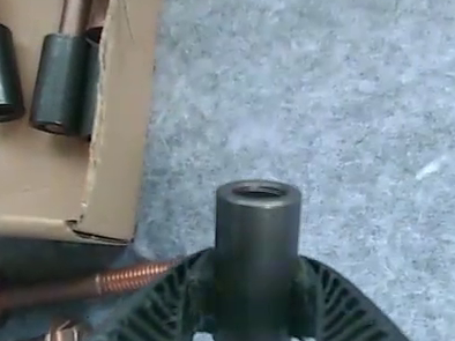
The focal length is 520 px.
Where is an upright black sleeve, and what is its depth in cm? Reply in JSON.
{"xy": [256, 237], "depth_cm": 10.6}
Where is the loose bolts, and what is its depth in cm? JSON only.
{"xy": [74, 289], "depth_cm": 18.1}
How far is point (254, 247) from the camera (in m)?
0.107
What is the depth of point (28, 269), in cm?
19.1
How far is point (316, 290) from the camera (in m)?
0.111
